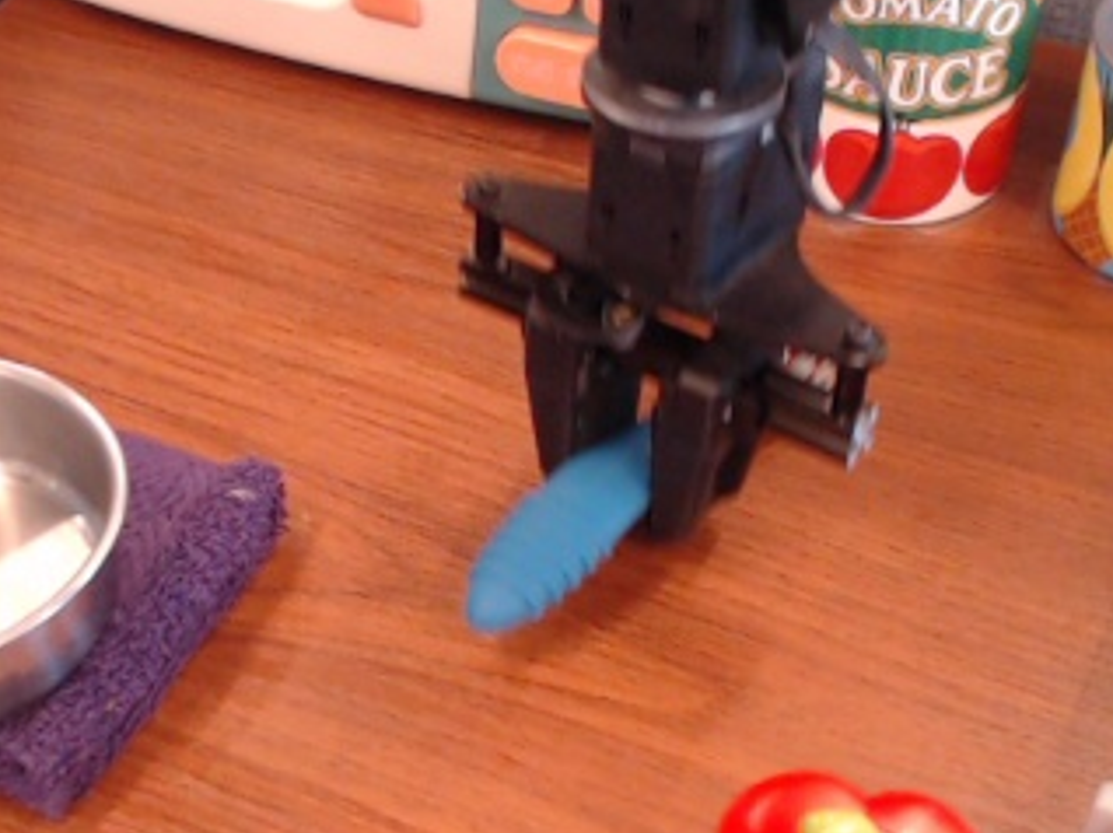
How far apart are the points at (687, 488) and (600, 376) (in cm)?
3.5
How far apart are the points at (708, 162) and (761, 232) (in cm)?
3.8
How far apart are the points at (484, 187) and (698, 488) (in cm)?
8.1
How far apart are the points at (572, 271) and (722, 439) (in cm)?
5.0
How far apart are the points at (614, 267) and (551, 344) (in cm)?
2.8
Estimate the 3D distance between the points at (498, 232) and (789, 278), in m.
0.069
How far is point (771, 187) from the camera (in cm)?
44.0
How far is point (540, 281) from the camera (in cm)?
47.2
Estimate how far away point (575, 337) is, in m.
0.459
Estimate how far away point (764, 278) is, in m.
0.443
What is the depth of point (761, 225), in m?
0.445
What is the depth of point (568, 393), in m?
0.471
